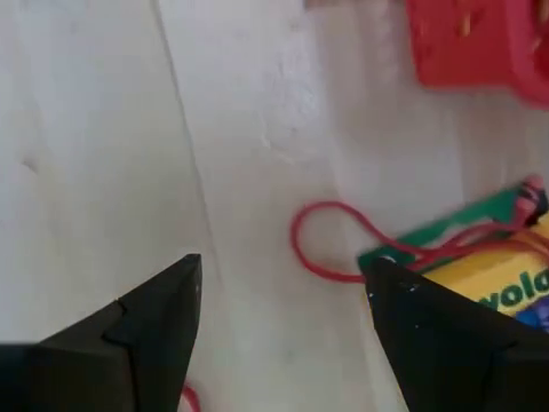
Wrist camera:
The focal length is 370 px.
In terms of distance to the camera, between the spot at pixel column 405, row 34 and the spot at pixel column 181, row 277 the larger belongs to the spot at pixel column 405, row 34.
The z-distance from the camera to the spot at pixel column 343, row 71 is 12.1 cm.
The depth at the spot at pixel column 308, row 318 is 12.9 cm.
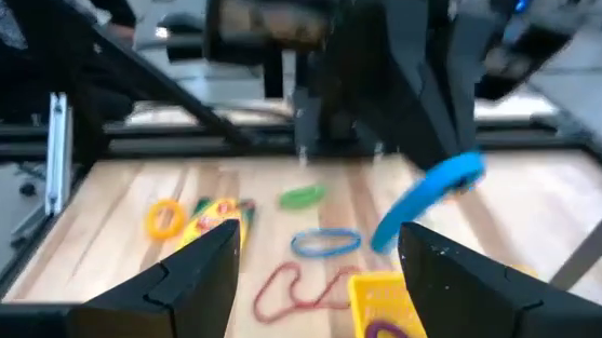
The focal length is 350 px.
In terms of distance to the camera, between the spot at pixel column 495, row 231 and the spot at pixel column 11, row 323 the larger belongs to the spot at pixel column 495, row 231.
The z-distance from the camera to the spot at pixel column 145, row 131 is 54.0 cm.
The depth at the spot at pixel column 523, row 206 is 44.0 cm.
